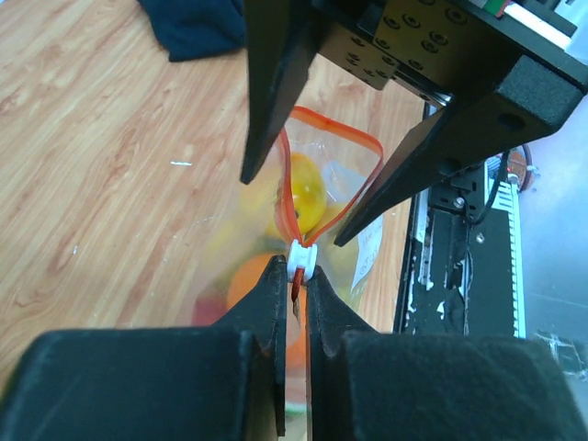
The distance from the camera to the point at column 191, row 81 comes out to 52.9 centimeters.
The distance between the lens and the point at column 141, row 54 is 54.8 centimeters.
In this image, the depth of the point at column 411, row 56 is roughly 12.9 centimeters.
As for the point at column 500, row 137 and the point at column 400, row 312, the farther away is the point at column 400, row 312.
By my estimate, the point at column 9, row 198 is 40.9 centimeters from the camera.
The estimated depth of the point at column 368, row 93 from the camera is 54.9 centimeters.
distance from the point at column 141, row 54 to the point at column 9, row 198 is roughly 28.5 centimeters
